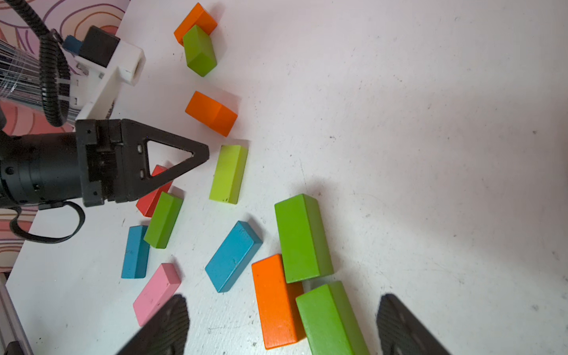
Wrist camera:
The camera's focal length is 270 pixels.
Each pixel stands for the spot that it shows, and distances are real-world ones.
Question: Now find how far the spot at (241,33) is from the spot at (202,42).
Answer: approx. 0.056 m

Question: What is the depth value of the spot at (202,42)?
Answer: approx. 0.362 m

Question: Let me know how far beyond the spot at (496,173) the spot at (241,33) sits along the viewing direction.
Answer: approx. 0.183 m

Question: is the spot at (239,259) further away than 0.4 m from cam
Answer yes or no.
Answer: no

